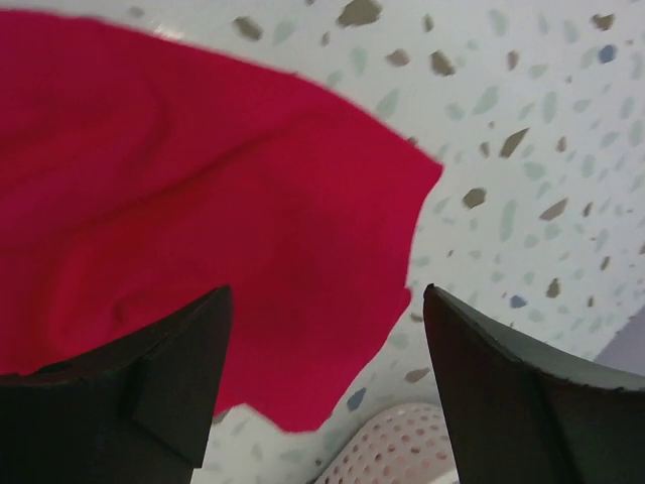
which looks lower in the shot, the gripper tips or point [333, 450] point [333, 450]
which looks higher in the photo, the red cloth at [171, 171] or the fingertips the red cloth at [171, 171]
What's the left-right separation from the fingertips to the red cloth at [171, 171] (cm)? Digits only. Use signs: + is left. 7.8
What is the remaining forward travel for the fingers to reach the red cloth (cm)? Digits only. 7.4
